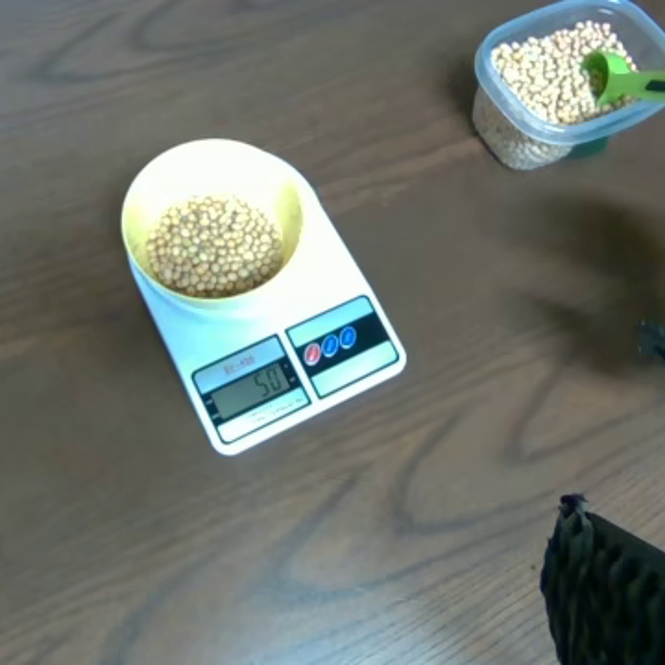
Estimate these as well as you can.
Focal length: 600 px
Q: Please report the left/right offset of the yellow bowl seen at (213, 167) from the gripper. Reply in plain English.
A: The lateral offset of the yellow bowl from the gripper fingertips is 4.1 cm to the left.
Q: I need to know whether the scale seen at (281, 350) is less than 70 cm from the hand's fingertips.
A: Yep.
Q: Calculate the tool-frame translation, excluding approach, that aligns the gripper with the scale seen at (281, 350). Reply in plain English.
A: Aligning the claw with the scale seen at (281, 350) in gripper coordinates takes 0.7 cm to the right and 12.5 cm down.
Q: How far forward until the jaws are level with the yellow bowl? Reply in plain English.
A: For the fingertips to be even with the yellow bowl, the arm must advance 35.4 cm.
